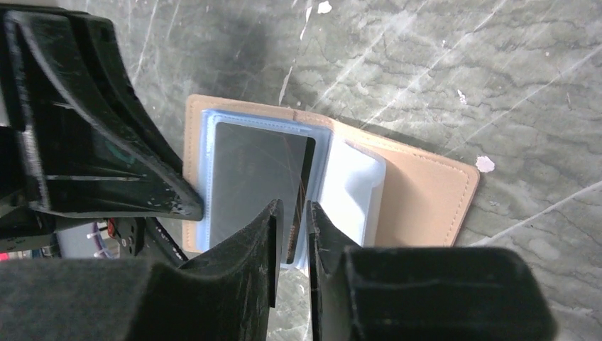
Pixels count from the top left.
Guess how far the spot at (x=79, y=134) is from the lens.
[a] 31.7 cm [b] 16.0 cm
[b]
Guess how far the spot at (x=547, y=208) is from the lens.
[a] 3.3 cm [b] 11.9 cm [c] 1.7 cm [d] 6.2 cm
[b]
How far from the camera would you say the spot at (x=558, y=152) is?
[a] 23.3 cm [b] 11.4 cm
[b]
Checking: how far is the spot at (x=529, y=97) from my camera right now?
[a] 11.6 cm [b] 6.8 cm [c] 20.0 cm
[a]
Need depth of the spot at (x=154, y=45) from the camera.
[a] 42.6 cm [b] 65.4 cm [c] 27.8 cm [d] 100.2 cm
[c]
